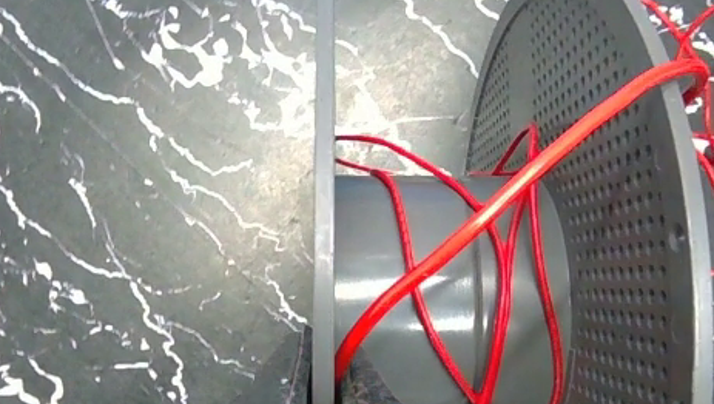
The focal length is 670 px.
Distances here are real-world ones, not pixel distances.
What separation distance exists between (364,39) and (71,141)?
0.161 m

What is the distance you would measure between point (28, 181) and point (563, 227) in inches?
10.95

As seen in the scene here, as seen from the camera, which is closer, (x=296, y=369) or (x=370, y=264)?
(x=296, y=369)

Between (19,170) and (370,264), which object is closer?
(370,264)

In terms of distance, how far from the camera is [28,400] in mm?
326

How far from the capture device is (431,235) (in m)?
0.170

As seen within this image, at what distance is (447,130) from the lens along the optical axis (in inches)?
13.96

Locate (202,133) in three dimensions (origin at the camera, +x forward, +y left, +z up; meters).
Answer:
(0.347, 0.080, 0.035)

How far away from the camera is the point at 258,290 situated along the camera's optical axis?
34.0 centimetres

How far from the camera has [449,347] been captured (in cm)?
16.5

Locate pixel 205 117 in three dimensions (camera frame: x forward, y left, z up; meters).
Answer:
(0.348, 0.078, 0.043)

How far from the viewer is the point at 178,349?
33.4 cm

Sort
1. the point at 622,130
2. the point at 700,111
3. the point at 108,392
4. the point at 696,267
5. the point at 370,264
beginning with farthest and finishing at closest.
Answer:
the point at 700,111 > the point at 108,392 > the point at 370,264 > the point at 622,130 > the point at 696,267

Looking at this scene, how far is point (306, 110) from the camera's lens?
352 mm

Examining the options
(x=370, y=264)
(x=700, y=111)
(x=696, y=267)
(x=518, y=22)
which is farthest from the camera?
(x=700, y=111)

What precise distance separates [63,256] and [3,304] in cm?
3.9

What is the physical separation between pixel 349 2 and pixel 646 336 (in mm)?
271

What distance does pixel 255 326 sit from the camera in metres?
0.337

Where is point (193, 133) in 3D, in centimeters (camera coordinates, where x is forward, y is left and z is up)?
(34.7, 8.5, 3.5)

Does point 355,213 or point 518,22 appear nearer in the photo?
point 355,213

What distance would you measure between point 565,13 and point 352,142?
0.181 m

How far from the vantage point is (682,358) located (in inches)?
4.50
